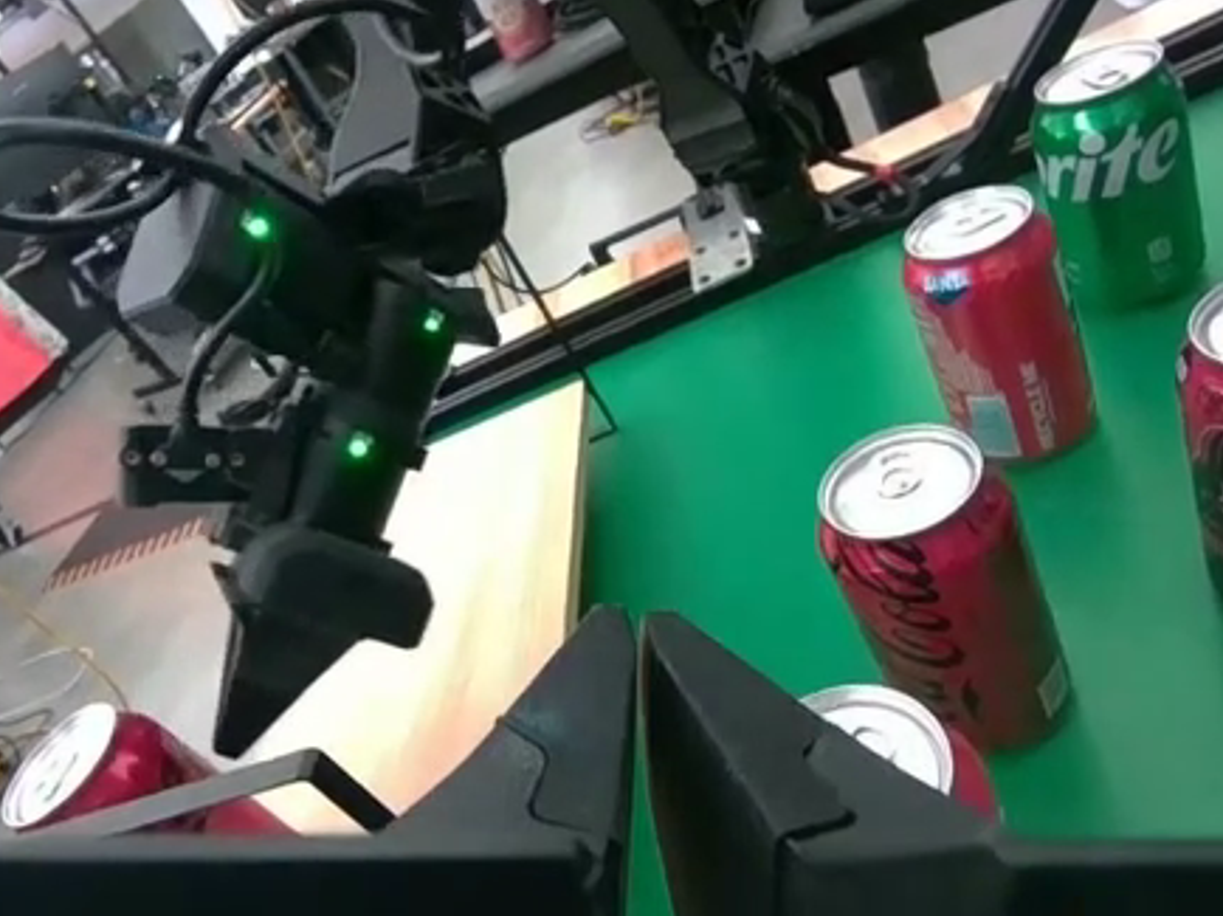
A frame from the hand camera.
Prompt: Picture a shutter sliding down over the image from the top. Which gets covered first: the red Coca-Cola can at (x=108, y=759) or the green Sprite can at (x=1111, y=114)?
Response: the green Sprite can

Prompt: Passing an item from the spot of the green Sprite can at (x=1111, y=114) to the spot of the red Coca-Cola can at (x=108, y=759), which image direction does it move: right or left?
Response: left

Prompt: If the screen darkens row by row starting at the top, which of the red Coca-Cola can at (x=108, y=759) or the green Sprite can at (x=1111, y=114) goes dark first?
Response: the green Sprite can

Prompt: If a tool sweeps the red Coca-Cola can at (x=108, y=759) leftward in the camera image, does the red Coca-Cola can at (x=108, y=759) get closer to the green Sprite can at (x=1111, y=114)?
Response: no

